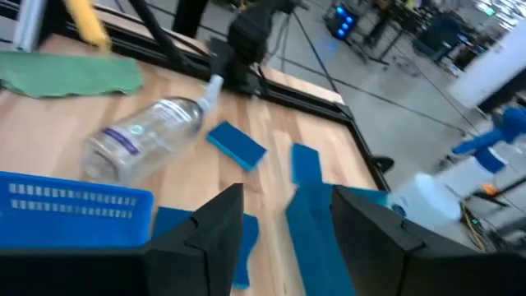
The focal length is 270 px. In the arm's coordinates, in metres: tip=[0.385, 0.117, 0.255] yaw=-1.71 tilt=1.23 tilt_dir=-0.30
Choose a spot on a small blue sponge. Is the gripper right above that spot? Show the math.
Small blue sponge: at (227, 138)
Where the gripper would land: below the image
Offset right in the image ≈ 0.030 m
Offset up in the image ≈ 0.330 m
Image right, in the arm's axes = (cos(yaw), sin(yaw)) = (cos(-1.71), sin(-1.71)) = (-0.139, -0.990)
Image up, in the arm's axes = (-sin(yaw), cos(yaw)) = (0.990, -0.139)
Move = offset right * image right + offset up * image up = 0.030 * (-0.139, -0.990) + 0.330 * (0.990, -0.139) = (0.323, -0.076) m
New position = tip + move = (0.385, 0.117) + (0.323, -0.076) = (0.708, 0.041) m
Length of the move = sqrt(0.323^2 + (-0.076)^2) = 0.332 m
Lined up (within 0.02 m)? 0.332 >= 0.02, so no
